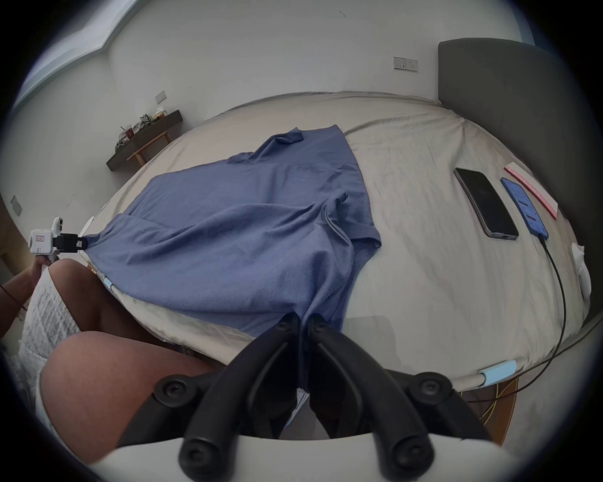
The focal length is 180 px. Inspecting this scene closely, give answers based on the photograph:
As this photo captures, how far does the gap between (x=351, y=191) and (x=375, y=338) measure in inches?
6.66

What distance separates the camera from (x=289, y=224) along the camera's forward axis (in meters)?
0.187

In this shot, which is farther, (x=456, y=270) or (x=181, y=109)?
(x=181, y=109)

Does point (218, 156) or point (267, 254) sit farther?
point (218, 156)

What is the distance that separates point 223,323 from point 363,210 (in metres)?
0.186

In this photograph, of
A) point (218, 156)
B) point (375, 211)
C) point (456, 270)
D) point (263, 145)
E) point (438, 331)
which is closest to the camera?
point (438, 331)

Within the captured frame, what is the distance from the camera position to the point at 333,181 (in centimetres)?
23.5

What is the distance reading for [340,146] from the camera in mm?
306

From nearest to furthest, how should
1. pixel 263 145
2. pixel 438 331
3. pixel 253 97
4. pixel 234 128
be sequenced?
pixel 438 331
pixel 263 145
pixel 234 128
pixel 253 97

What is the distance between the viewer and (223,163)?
0.361 metres

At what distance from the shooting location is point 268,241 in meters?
0.181

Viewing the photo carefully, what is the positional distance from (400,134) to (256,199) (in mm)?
383

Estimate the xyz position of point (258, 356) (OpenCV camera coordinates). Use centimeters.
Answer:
(-1.7, 4.9, 6.4)

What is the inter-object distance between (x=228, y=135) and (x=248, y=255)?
61.5cm

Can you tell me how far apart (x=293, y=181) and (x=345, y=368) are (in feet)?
0.791

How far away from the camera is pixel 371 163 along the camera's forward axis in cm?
26.7

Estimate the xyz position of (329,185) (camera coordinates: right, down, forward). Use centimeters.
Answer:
(3.9, -7.5, 23.1)

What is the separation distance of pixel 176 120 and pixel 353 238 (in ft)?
6.615

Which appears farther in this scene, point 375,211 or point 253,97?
point 253,97

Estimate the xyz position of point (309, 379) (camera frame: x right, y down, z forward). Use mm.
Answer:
(5, 80, 83)

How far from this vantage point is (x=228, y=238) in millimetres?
198

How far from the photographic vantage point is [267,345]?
7.2 cm

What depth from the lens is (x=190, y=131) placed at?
40.63 inches
